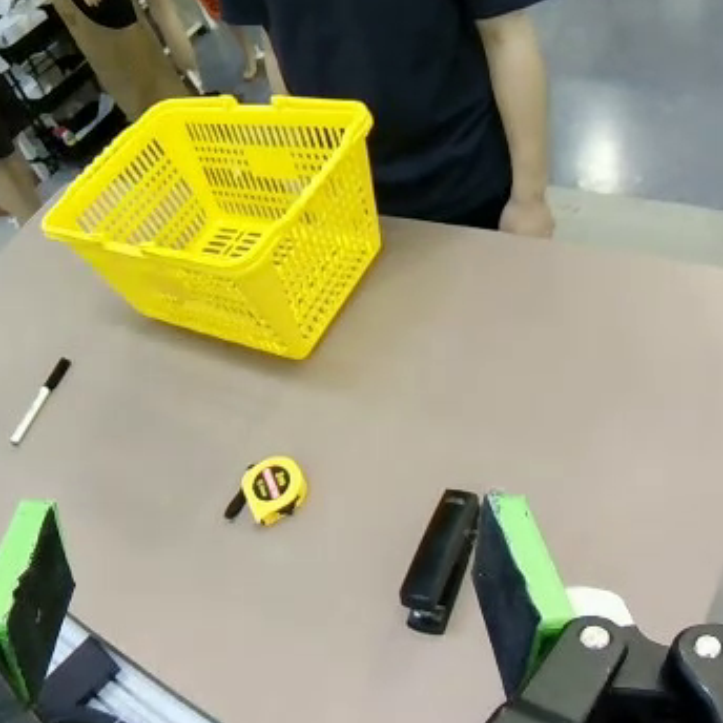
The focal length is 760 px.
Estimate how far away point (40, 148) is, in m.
3.41
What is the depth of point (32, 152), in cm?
340.4
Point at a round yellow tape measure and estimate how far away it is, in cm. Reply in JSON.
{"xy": [272, 490], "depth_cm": 70.4}
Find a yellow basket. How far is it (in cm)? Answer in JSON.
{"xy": [225, 215], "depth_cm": 106.0}
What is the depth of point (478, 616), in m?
0.55
